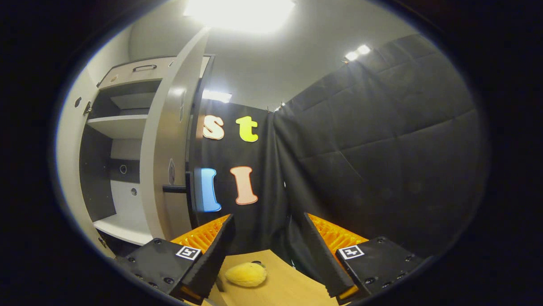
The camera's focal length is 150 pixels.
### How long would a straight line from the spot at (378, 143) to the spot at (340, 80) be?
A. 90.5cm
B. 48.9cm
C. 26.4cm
B.

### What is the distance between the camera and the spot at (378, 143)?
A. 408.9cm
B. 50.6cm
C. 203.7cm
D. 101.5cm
B.

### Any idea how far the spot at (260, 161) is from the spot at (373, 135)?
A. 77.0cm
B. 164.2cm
A.

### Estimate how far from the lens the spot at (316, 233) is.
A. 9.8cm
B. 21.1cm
A.

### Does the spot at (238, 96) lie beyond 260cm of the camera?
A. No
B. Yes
A.

